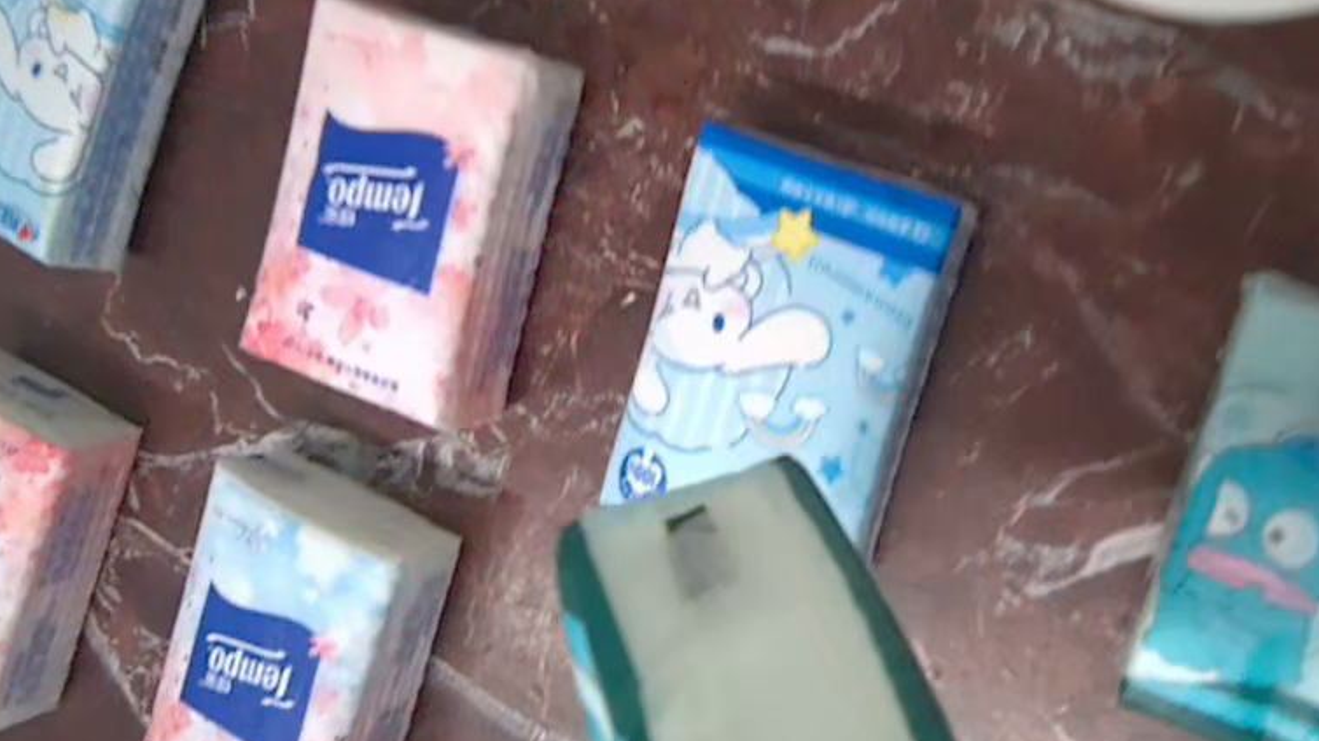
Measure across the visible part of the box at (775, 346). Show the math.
Real span ≈ 5.3 cm
Edge pixels: (654, 310), (919, 389)
Span in the image = √((919 − 654)² + (389 − 310)²) = 277 px
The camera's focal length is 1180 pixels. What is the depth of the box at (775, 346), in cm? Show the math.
Depth = focal length × real span / span in the image = 1180 × 5.3 / 277 = 22.6 cm
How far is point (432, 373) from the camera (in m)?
0.241
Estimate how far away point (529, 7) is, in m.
0.262
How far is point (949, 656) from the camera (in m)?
0.243
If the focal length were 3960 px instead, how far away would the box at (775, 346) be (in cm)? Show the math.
Depth = focal length × real span / span in the image = 3960 × 5.3 / 277 = 75.8 cm
